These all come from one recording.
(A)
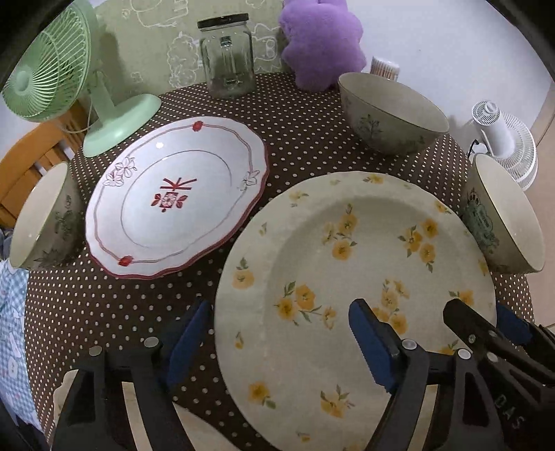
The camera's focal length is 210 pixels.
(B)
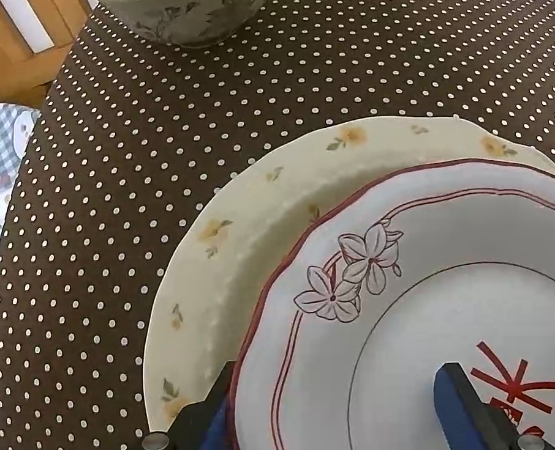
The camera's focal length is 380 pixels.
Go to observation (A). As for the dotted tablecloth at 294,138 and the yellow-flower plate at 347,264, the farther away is the dotted tablecloth.
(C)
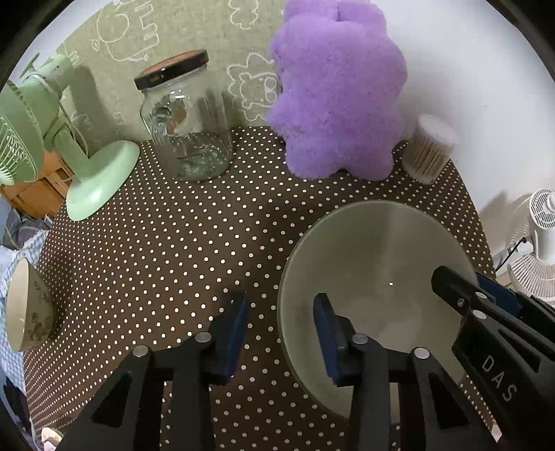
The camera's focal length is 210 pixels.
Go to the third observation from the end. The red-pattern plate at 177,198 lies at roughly 169 millimetres from the camera.
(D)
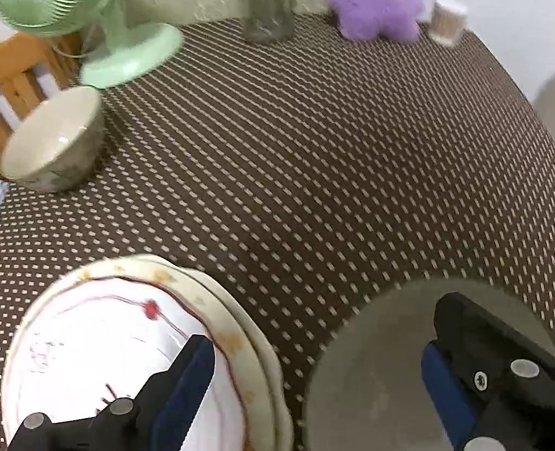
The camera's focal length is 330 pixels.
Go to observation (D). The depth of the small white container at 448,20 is 377 millimetres.
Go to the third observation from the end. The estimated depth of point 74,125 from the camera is 220 millimetres.
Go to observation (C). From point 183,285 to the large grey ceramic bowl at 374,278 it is 159 millimetres.
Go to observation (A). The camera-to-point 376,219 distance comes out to 146 millimetres.
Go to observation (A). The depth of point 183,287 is 140 millimetres.
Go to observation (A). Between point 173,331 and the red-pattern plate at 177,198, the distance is 127 millimetres.
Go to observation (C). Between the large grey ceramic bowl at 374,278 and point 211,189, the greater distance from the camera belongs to point 211,189.
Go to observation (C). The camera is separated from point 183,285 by 172 millimetres.
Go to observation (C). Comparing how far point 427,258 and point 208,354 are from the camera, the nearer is point 208,354.
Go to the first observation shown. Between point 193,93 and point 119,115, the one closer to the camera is point 119,115.
